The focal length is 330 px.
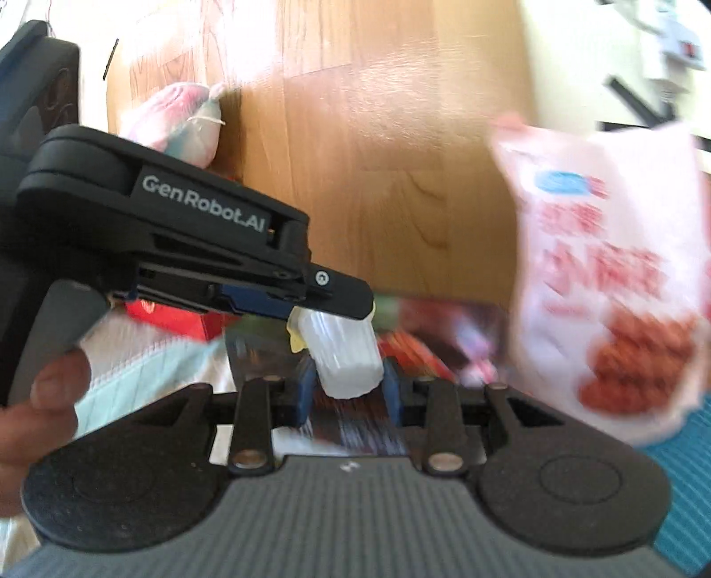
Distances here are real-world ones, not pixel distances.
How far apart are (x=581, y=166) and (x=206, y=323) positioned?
1.363ft

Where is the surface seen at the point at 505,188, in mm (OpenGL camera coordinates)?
(154, 98, -287)

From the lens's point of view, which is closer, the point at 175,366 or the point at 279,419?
the point at 279,419

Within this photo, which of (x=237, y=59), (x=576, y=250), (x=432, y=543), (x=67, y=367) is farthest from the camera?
(x=237, y=59)

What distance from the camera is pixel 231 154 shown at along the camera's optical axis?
0.415m

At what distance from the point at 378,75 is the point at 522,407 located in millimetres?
334

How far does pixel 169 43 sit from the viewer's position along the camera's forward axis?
1.274ft

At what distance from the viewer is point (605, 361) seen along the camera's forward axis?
0.566 ft

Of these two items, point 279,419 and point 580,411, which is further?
point 580,411

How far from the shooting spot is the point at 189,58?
1.266ft

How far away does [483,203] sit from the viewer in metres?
0.305

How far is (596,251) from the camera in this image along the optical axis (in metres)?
0.172

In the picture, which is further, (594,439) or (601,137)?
(601,137)

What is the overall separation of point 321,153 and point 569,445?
0.369 m

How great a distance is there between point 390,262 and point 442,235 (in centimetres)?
7.2

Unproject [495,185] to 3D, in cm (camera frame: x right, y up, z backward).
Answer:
(14.3, 10.1, -29.0)

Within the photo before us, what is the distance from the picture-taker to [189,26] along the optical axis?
1.188ft

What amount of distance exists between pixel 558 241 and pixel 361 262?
9.78 inches

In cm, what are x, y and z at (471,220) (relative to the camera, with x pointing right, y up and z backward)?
(12.7, 7.0, -32.0)

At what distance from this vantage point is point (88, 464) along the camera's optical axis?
0.043 m

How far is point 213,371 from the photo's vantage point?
0.315m

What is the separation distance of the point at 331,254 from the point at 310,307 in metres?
0.288

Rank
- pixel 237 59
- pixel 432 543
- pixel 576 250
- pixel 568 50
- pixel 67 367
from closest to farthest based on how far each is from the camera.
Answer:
pixel 432 543 < pixel 67 367 < pixel 576 250 < pixel 568 50 < pixel 237 59
